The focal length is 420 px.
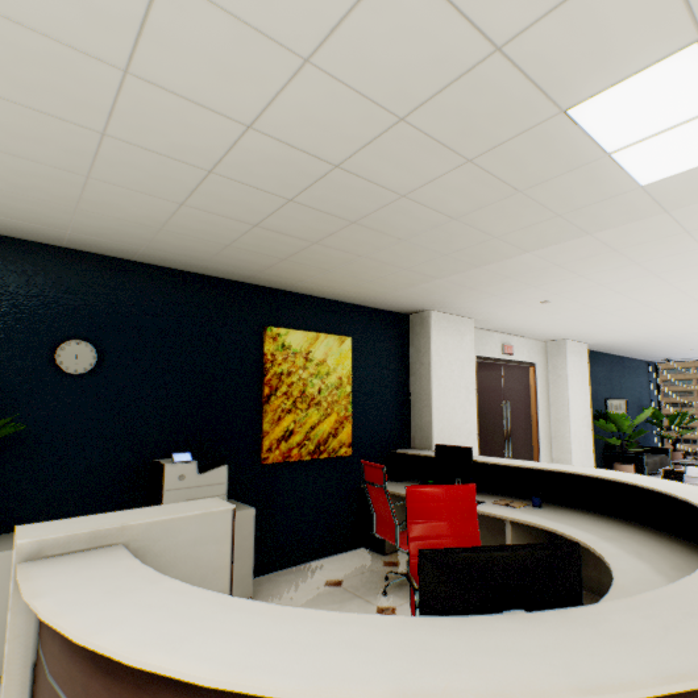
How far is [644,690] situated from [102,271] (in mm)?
4228

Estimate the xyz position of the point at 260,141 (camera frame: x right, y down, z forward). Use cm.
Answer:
(-43, -102, 213)

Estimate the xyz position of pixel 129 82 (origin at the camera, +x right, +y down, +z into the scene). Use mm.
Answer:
(-869, -1064, 1779)

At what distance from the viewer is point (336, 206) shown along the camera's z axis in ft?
9.11

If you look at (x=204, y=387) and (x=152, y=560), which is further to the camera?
(x=204, y=387)

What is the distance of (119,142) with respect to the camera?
2183mm

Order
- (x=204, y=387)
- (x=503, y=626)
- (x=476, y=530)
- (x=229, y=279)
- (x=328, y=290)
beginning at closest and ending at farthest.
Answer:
(x=503, y=626) < (x=476, y=530) < (x=204, y=387) < (x=229, y=279) < (x=328, y=290)

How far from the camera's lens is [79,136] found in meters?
2.14

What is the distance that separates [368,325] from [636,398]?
989 centimetres

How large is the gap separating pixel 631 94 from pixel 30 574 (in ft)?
9.77

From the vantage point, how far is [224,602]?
50.9 inches

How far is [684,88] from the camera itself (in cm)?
167

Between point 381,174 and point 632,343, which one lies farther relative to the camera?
point 632,343

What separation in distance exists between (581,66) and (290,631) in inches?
85.3

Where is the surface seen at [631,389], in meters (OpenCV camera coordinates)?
(7.83, 1.11, 11.11)

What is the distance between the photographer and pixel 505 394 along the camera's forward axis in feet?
24.5

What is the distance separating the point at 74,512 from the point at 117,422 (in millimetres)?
751

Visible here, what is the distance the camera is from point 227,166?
236 centimetres

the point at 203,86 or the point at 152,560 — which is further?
the point at 152,560

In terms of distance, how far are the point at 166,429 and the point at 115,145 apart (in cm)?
250

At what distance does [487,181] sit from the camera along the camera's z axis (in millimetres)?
2419

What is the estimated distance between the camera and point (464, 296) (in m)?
4.99

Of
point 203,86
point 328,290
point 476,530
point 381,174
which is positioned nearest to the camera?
point 203,86
